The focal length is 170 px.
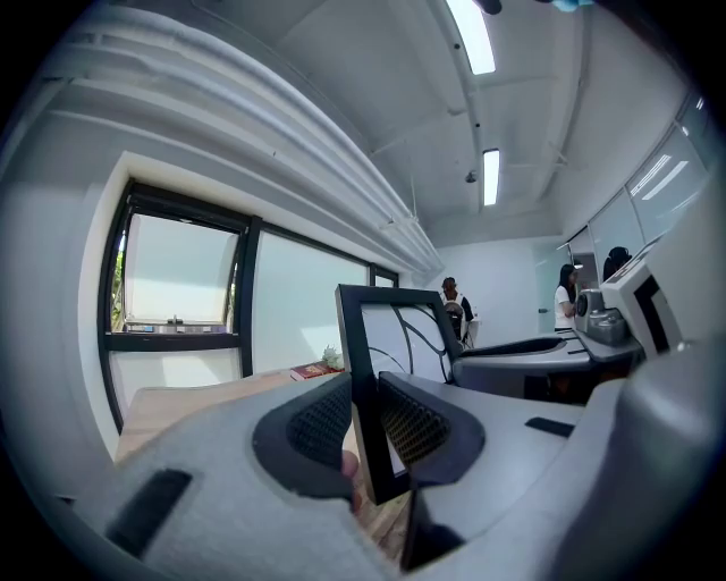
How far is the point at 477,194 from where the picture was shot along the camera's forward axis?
275.7 cm

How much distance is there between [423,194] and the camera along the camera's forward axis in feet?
9.813

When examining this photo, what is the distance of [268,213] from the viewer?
108.8 cm

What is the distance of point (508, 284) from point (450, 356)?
4092 millimetres

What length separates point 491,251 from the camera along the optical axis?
10.415 ft

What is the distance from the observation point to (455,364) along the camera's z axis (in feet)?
0.400

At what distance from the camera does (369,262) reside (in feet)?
8.066

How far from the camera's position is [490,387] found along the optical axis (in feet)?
0.287

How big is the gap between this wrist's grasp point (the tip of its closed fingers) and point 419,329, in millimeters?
48

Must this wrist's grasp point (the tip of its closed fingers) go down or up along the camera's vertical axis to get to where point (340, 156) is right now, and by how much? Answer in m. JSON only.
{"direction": "up", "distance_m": 0.838}

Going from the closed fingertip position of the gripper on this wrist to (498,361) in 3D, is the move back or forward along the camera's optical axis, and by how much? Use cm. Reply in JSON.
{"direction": "back", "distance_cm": 2.2}

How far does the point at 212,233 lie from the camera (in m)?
0.970

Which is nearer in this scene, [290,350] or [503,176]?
[290,350]

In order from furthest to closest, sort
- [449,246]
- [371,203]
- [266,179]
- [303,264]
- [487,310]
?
[449,246]
[487,310]
[303,264]
[371,203]
[266,179]

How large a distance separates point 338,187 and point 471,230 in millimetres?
3572

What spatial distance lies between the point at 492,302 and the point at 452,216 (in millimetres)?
2206

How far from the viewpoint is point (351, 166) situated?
0.944 m

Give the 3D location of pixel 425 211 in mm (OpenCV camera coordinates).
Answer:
(1452, -1782, 3605)

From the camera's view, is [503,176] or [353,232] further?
[503,176]

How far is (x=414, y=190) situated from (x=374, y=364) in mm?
3507

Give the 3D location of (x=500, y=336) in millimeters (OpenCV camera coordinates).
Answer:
(2852, 980, 2912)

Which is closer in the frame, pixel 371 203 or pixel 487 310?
pixel 371 203

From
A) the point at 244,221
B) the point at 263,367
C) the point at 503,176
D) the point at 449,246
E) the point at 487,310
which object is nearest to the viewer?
the point at 244,221

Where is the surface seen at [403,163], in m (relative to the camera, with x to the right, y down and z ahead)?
(0.623, -1.925, 2.252)

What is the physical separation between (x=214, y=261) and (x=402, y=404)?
4.887 ft

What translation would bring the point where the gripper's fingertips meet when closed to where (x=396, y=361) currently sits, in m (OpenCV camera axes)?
(0.016, -0.002, 0.006)

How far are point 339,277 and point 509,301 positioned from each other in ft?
11.317
